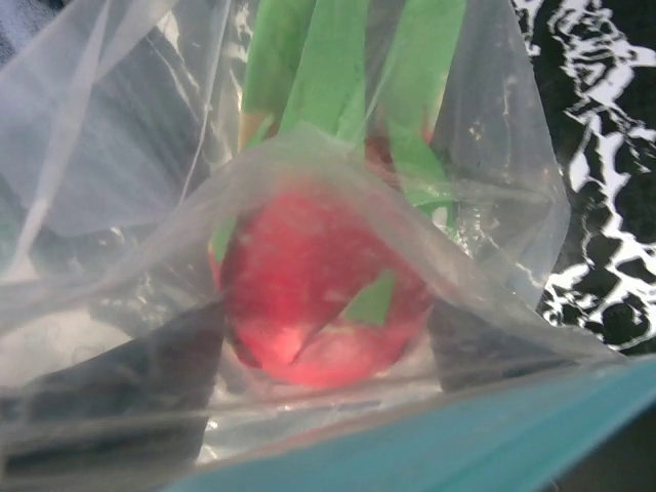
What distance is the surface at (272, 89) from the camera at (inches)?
roughly 6.5 in
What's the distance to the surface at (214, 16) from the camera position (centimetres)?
roughly 17.4 cm
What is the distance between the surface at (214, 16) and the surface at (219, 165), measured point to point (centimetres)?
roughly 7.4 cm
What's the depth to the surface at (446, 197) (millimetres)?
roughly 173 mm
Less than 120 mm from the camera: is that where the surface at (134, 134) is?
no
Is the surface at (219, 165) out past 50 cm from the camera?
no
